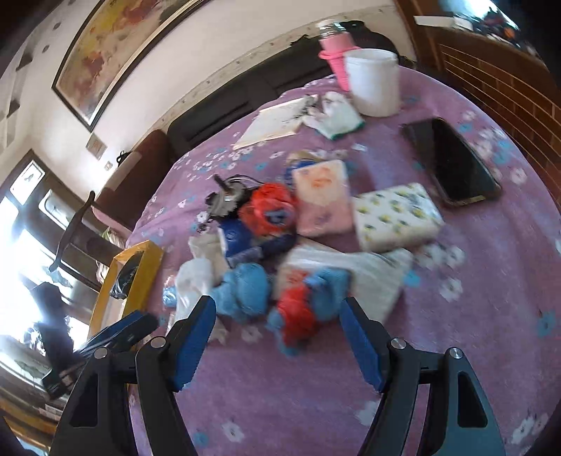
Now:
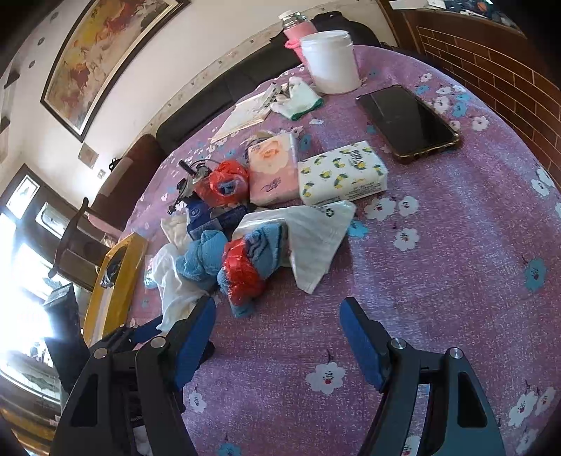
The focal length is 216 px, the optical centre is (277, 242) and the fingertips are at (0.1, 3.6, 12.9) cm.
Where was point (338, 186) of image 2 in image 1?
[398, 233]
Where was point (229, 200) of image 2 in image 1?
[275, 230]
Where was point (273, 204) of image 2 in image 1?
[320, 237]
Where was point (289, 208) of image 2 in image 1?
[355, 256]
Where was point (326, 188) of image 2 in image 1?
[387, 234]
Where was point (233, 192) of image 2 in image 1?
[283, 223]
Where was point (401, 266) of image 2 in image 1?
[445, 315]
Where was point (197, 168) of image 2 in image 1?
[230, 183]
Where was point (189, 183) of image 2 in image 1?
[221, 200]
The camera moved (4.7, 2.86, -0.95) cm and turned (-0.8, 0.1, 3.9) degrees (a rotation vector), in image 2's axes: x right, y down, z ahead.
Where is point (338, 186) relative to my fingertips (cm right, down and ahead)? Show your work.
Same point in image 1: (398, 233)
Lens distortion: too large to triangulate
Depth ≈ 16.2 cm
Right of the camera ≈ 4.8 cm
Down from the camera ≈ -4.5 cm
From the fingertips = (right, down, depth) - fingertips = (4.8, -4.5, 16.2) - (0.1, 3.6, 12.9) = (4.7, -8.1, 3.3) cm
Between the fingers? no
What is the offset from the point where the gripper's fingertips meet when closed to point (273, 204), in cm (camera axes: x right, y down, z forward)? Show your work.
Same point in image 1: (320, 237)
Lens distortion: small
Without the rotation = (320, 237) rotated by (0.8, -0.1, -3.9) degrees = (319, 231)
Shift in x = 319 - 273 = 46 px
Pixels from centre = 319 - 277 = 42 px
Depth = (focal length × move right - pixels from centre × move ahead) / shift = (216 × 4.7 - 42 × (-0.95)) / 46 = (1015.2 - (-39.9)) / 46 = 1055.1 / 46 = 22.9 cm
Right of the camera = (x - centre x) × depth / focal length = (273 - 277) × 22.9 / 216 = -0.4 cm
Down from the camera = (y - centre y) × depth / focal length = (204 - 242) × 22.9 / 216 = -4.0 cm
From the fingertips = (right, down, depth) - fingertips = (-0.4, -4.0, 22.9) - (0.1, 3.6, 12.9) = (-0.5, -7.6, 10.0) cm
Between the fingers? no
